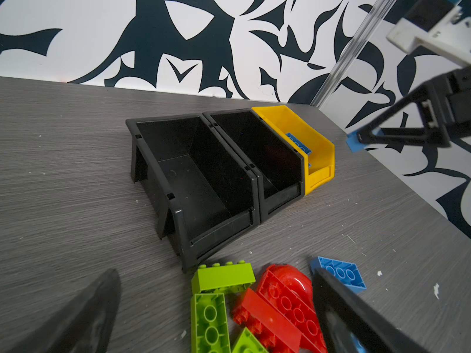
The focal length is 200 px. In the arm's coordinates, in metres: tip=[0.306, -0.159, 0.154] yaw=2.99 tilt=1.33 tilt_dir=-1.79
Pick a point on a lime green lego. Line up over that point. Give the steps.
Lime green lego: at (209, 324)
Where the gripper would land: (168, 345)
Gap right in the image ≈ 0.034 m
Gap up in the image ≈ 0.013 m
Image right, in the arm's axes = (cos(yaw), sin(yaw)) = (cos(2.99), sin(2.99)) = (-0.989, 0.151)
Image up, in the arm's axes = (-sin(yaw), cos(yaw)) = (-0.151, -0.989)
Move = gap right × image right + gap up × image up = 0.034 × (-0.989, 0.151) + 0.013 × (-0.151, -0.989) = (-0.036, -0.008) m
Target = tip + move = (0.306, -0.159) + (-0.036, -0.008) = (0.270, -0.167) m
Distance to move = √((-0.036)² + (-0.008)²) = 0.037 m
Lined up before moving (within 0.02 m)? 0.037 ≥ 0.02, so no
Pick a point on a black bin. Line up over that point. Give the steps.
Black bin: at (199, 183)
Where the gripper would land: (168, 345)
Gap right in the image ≈ 0.019 m
Gap up in the image ≈ 0.195 m
Image right, in the arm's axes = (cos(yaw), sin(yaw)) = (cos(2.99), sin(2.99)) = (-0.989, 0.151)
Image up, in the arm's axes = (-sin(yaw), cos(yaw)) = (-0.151, -0.989)
Move = gap right × image right + gap up × image up = 0.019 × (-0.989, 0.151) + 0.195 × (-0.151, -0.989) = (-0.048, -0.190) m
Target = tip + move = (0.306, -0.159) + (-0.048, -0.190) = (0.258, -0.349) m
Distance to move = √((-0.048)² + (-0.190)²) = 0.196 m
Lined up before moving (within 0.02 m)? 0.196 ≥ 0.02, so no
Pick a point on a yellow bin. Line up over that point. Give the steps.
Yellow bin: at (280, 116)
Where the gripper would land: (168, 345)
Gap right in the image ≈ 0.190 m
Gap up in the image ≈ 0.390 m
Image right, in the arm's axes = (cos(yaw), sin(yaw)) = (cos(2.99), sin(2.99)) = (-0.989, 0.151)
Image up, in the arm's axes = (-sin(yaw), cos(yaw)) = (-0.151, -0.989)
Move = gap right × image right + gap up × image up = 0.190 × (-0.989, 0.151) + 0.390 × (-0.151, -0.989) = (-0.247, -0.357) m
Target = tip + move = (0.306, -0.159) + (-0.247, -0.357) = (0.059, -0.516) m
Distance to move = √((-0.247)² + (-0.357)²) = 0.434 m
Lined up before moving (within 0.02 m)? 0.434 ≥ 0.02, so no
